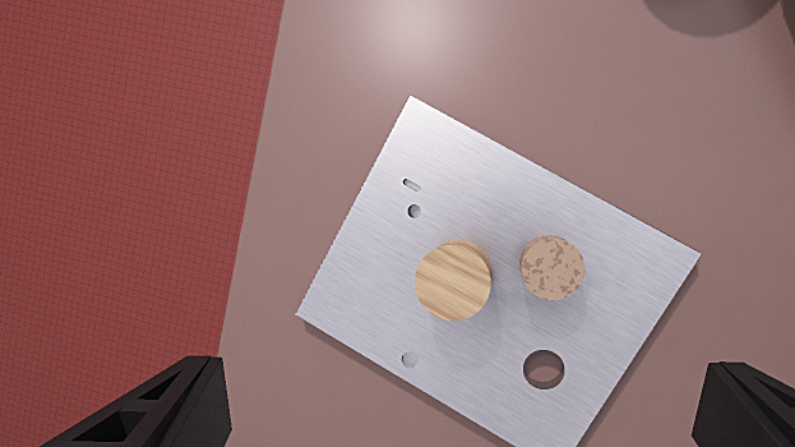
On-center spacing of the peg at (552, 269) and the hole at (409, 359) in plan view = 10.8 centimeters
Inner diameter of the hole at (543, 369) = 2.6 centimeters
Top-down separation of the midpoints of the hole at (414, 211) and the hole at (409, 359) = 9.6 centimeters
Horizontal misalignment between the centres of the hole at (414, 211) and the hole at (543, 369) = 12.8 centimeters
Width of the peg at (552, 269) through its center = 3.5 centimeters
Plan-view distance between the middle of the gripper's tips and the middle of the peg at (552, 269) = 3.4 centimeters
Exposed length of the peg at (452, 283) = 4.3 centimeters
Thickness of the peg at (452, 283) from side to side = 4.3 centimeters
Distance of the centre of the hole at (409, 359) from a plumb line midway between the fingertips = 8.3 centimeters
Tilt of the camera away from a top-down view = 11°
